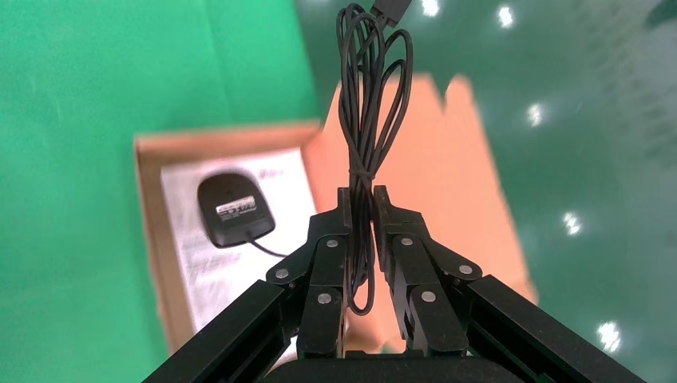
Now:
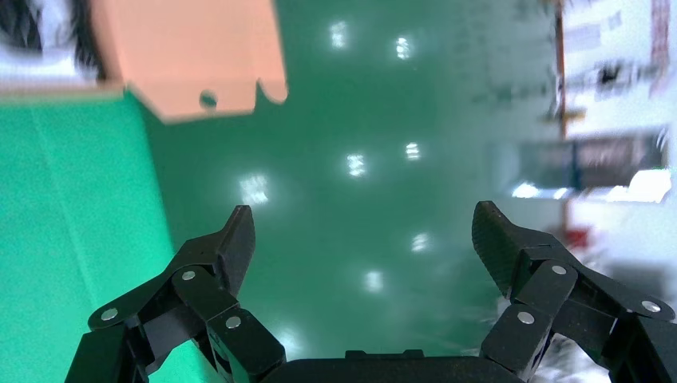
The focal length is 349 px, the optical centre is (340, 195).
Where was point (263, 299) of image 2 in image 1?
out of view
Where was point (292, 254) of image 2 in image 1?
out of view
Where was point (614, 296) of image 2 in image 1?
on the gripper
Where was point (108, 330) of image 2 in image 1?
on the gripper
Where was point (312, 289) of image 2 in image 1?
out of view
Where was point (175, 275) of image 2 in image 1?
on the gripper
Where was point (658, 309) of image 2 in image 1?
on the gripper
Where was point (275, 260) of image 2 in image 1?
out of view
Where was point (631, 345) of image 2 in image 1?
on the gripper
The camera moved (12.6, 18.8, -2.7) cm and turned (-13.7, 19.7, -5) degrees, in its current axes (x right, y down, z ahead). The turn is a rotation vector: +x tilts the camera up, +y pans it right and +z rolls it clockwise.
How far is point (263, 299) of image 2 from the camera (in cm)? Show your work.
In image 1: out of view, so can't triangulate
Depth ≈ 50.7 cm
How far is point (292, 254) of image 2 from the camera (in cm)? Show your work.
In image 1: out of view, so can't triangulate
Depth ≈ 53.0 cm
